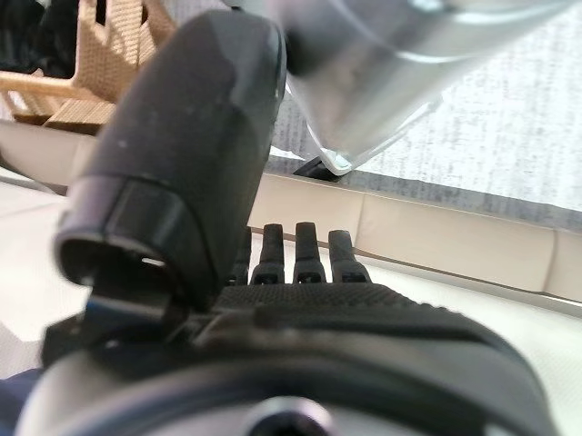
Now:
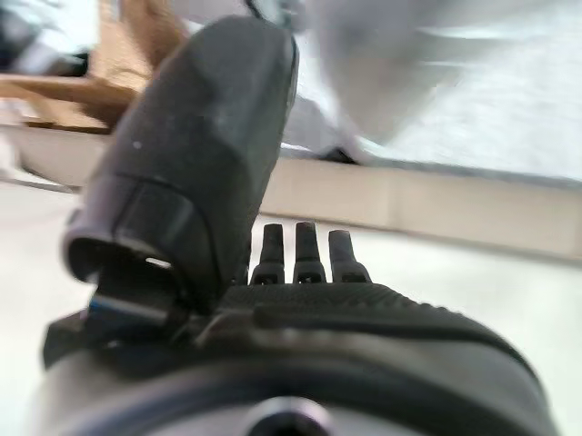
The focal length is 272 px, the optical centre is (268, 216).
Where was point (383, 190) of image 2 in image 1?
[355, 210]
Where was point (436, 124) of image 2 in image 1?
[423, 141]
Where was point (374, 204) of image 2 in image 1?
[345, 224]
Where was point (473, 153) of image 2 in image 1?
[460, 173]
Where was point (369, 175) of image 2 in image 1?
[343, 194]
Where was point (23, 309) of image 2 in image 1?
out of view
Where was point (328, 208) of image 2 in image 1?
hidden
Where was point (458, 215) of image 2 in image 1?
[430, 242]
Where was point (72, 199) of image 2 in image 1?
[39, 199]
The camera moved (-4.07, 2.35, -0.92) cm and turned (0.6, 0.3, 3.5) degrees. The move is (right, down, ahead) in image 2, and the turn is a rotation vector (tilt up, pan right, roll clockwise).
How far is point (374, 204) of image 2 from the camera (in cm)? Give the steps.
Match in image 1: (345, 224)
Lens distortion: small
Corrected for the turn = (345, 224) rotated by (-0.6, -0.3, -3.5) degrees = (344, 222)
Shift in x = 344 − 374 = -30 px
Pixels from centre = 344 − 268 = 76 px
Depth = (focal length × move right − pixels from centre × move ahead) ÷ shift = (272 × (-4.07) − 76 × (-0.92)) ÷ (-30) = (-1107.04 − (-69.92)) ÷ (-30) = -1037.12 ÷ (-30) = 34.6 cm
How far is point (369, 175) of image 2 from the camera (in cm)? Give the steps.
Match in image 1: (343, 194)
Lens distortion: small
Corrected for the turn = (343, 194) rotated by (-0.6, -0.3, -3.5) degrees = (340, 192)
Shift in x = 340 − 369 = -29 px
Pixels from centre = 340 − 268 = 72 px
Depth = (focal length × move right − pixels from centre × move ahead) ÷ shift = (272 × (-4.07) − 72 × (-0.92)) ÷ (-29) = (-1107.04 − (-66.24)) ÷ (-29) = -1040.8 ÷ (-29) = 35.9 cm
